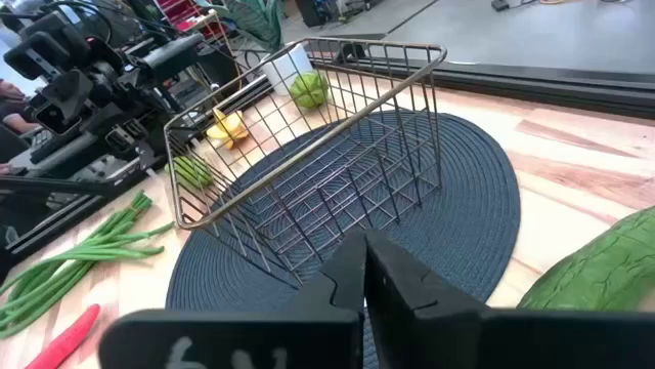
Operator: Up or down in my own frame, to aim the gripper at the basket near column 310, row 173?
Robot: down
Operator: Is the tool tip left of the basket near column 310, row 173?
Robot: No.
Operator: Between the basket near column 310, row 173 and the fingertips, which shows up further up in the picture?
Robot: The basket near column 310, row 173.
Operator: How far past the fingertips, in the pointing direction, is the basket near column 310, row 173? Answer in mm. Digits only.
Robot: 303
